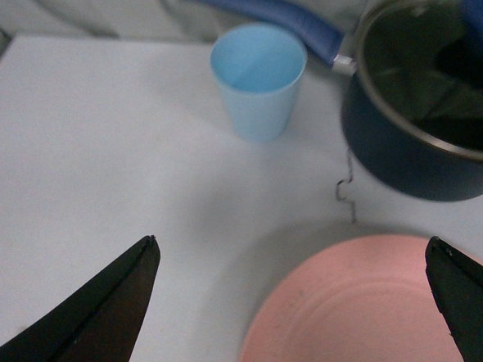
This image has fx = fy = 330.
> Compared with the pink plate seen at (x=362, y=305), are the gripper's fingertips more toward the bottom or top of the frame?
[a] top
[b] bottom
[a]
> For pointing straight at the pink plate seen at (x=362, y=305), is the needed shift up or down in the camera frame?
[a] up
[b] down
[b]
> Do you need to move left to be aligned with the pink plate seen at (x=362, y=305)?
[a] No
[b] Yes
[a]
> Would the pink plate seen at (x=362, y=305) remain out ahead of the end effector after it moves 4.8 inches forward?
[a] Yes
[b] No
[b]
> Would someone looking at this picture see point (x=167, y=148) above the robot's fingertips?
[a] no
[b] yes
[b]
